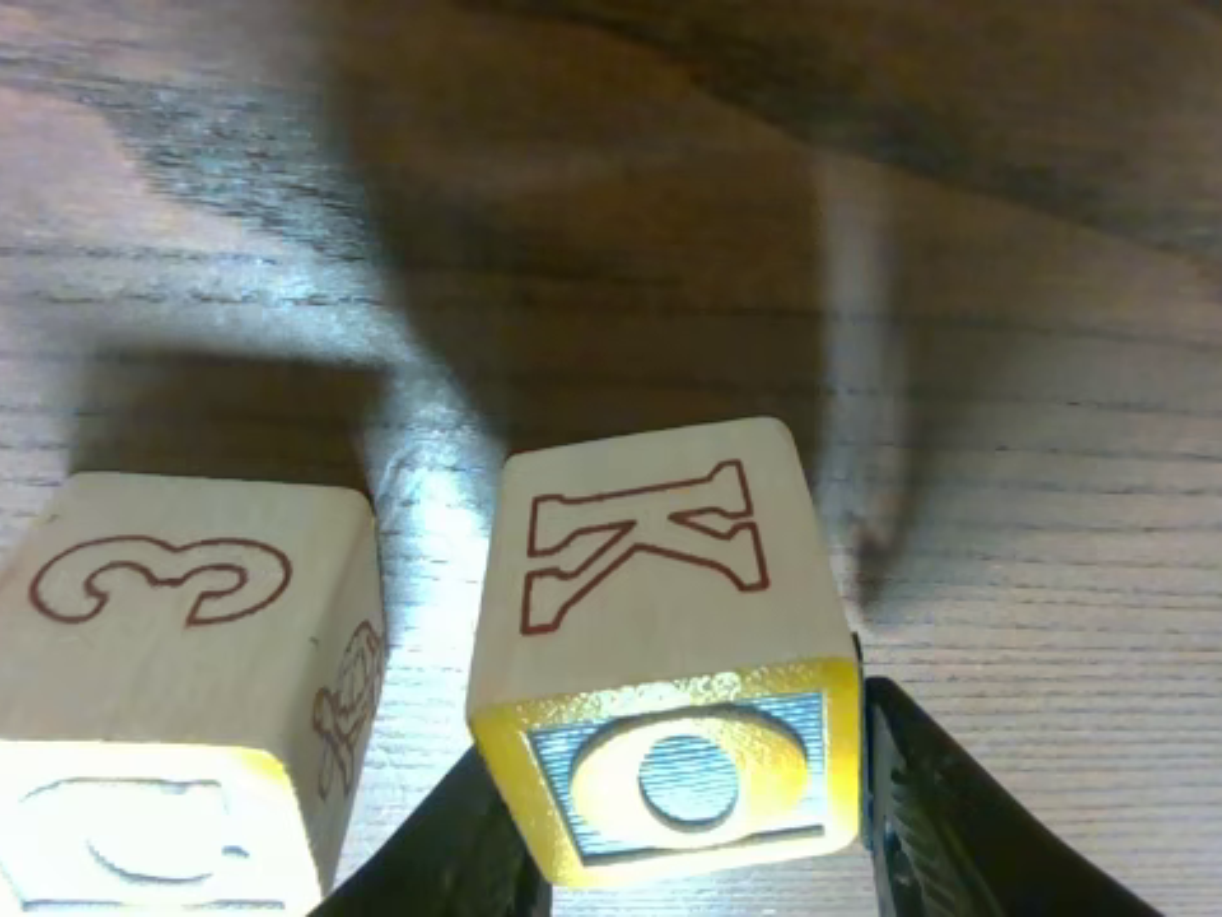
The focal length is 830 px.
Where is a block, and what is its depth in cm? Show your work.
Location: (665, 673)
Endpoints: (471, 682), (846, 628)
Apparent size = sqrt((846 - 471)^2 + (682 - 628)^2) = 379 px
True size: about 3.0 cm
Distance = focal length * true size / apparent size = 830 * 3.0 / 379 = 6.6 cm
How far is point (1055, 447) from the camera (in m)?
0.089
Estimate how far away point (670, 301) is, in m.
0.075
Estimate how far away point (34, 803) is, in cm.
6.4
